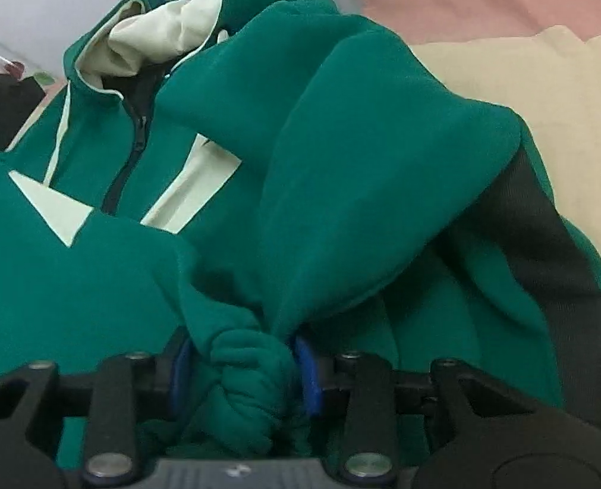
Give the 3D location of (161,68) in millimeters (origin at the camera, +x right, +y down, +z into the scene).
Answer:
(-114, -149, 336)

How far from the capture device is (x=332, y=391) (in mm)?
93

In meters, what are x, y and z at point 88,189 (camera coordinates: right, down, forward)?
(-0.149, -0.039, 0.285)

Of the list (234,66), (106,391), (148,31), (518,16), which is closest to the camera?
(106,391)

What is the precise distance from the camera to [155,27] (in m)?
0.323

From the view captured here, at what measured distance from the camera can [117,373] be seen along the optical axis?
0.269 feet

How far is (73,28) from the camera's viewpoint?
4.515ft

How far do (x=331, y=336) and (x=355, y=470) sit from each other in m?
0.070

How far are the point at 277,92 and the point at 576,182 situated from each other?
151 mm

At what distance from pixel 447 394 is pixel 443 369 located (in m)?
0.013

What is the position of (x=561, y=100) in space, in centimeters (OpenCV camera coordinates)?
(15.4, -8.1, 21.3)

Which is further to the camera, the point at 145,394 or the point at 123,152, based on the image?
the point at 123,152

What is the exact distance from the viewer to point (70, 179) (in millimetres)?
300

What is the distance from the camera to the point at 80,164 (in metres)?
0.306

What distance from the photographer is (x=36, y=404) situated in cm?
6.5

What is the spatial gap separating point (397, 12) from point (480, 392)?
12.41 inches

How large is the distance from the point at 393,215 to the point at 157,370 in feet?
0.264

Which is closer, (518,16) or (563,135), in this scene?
(563,135)

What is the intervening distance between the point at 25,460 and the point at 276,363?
0.237 ft

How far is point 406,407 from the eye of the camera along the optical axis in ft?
0.300

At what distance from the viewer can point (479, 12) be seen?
0.924ft

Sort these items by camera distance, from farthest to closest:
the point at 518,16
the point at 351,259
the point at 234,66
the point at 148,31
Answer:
the point at 148,31 > the point at 518,16 > the point at 234,66 > the point at 351,259

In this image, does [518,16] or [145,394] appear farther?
[518,16]
